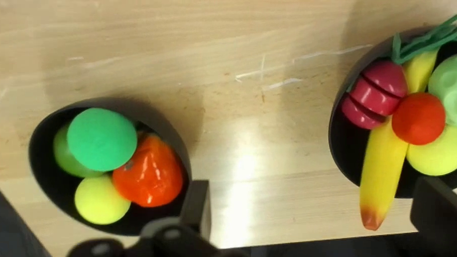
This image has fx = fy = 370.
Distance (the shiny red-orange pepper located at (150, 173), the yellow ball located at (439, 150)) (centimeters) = 28.3
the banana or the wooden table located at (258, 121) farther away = wooden table
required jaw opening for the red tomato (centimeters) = 4.3
